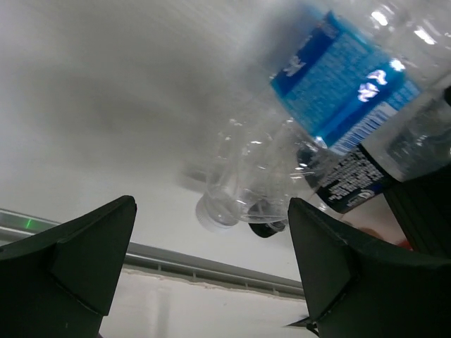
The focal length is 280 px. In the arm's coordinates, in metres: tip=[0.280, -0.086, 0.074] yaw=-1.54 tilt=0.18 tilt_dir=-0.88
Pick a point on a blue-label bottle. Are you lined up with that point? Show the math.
Blue-label bottle: at (338, 77)
Spot straight below the gripper: (200, 133)
Error right in the picture ≈ 0.061 m
Error up in the picture ≈ 0.060 m
Picture right, in the arm's axes = (cos(yaw), sin(yaw)) = (cos(-1.54), sin(-1.54)) = (0.031, -1.000)
Picture up, in the arm's axes = (-sin(yaw), cos(yaw)) = (1.000, 0.031)
Move = error right × picture right + error up × picture up = 0.061 × (0.031, -1.000) + 0.060 × (1.000, 0.031) = (0.062, -0.059) m
Goal = tip + move = (0.280, -0.086) + (0.062, -0.059) = (0.342, -0.145) m
Distance to move = √(0.062² + (-0.059)²) = 0.086 m
Lined up (within 0.02 m)? 0.086 ≥ 0.02, so no
